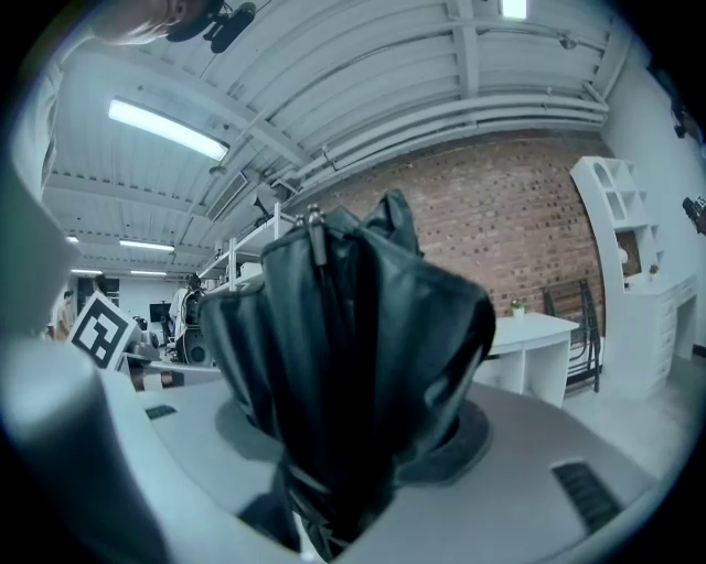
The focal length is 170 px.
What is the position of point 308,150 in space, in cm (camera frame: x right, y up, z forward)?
(-58.2, 166.0, 172.8)

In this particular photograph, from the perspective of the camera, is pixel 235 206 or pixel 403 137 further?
pixel 235 206

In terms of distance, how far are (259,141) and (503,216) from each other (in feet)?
8.750

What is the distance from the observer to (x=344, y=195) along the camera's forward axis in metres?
1.866

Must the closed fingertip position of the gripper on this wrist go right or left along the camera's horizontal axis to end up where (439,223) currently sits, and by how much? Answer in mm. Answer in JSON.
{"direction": "right", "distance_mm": 792}

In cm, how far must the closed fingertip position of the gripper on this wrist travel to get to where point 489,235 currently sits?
167.2

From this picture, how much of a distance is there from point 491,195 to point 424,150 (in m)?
0.865

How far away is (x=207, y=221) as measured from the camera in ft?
8.096

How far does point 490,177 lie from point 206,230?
15.091ft

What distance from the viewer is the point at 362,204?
1.756 m

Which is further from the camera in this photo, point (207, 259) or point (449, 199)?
point (207, 259)

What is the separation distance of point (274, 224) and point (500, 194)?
2.131m

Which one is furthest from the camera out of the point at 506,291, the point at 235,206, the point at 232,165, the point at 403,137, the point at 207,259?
the point at 207,259

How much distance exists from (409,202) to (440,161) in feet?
1.905

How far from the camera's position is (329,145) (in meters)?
1.701

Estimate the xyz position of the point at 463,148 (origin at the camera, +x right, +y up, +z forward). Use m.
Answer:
(1.143, 1.406, 1.269)

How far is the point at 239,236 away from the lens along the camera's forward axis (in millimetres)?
2696

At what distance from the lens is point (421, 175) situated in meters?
1.472

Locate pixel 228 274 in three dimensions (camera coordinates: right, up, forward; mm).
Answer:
(-1699, 99, 1936)

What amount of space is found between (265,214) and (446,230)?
6.944ft

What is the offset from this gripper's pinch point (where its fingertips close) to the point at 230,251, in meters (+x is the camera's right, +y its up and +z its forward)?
(-1.568, 0.439, 1.693)

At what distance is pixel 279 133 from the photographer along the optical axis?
4.584ft

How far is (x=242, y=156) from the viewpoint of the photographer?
155.2cm

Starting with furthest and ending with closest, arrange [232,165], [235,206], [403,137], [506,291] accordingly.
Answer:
1. [235,206]
2. [232,165]
3. [403,137]
4. [506,291]

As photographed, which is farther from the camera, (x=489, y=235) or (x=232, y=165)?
(x=232, y=165)

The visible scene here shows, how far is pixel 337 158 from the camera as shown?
1.586m
